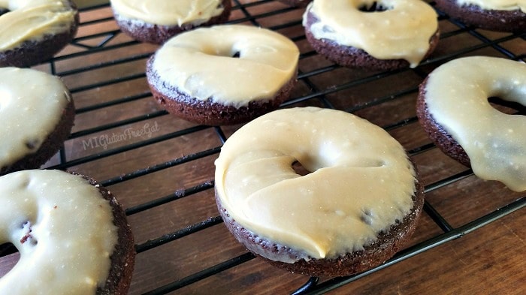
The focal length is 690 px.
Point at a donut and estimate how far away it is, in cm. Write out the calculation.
Position in the image: (321, 198)
Endpoints: (216, 170), (419, 213)
Span in pixels = √((419 − 216)² + (213 − 170)²) = 208 px
Real span ≈ 7.8 cm
Distance = focal length × real span / span in pixels = 690 × 7.8 / 208 = 25.9 cm
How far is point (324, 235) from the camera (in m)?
0.248
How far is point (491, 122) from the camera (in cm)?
29.6
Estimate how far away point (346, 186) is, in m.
0.258
